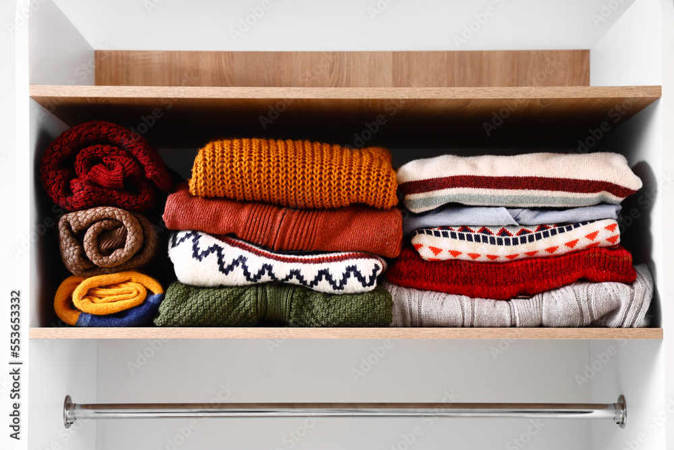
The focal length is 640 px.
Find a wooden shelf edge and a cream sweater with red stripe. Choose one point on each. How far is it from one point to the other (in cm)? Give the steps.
Wooden shelf edge: at (345, 332), depth: about 87.4 cm
Cream sweater with red stripe: at (517, 181), depth: about 90.9 cm
Offset in the image plane: about 32.1 cm
Depth offset = 90.9 - 87.4 = 3.5 cm
Total distance = sqrt(offset in the image plane^2 + depth offset^2) = sqrt(32.1^2 + 3.5^2) = 32.3 cm
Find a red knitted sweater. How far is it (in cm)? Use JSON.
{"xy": [511, 274], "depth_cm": 92.1}
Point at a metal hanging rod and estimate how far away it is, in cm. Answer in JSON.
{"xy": [346, 411], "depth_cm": 99.4}
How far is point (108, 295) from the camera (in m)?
0.898
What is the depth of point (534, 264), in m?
0.921
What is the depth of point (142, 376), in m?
1.171
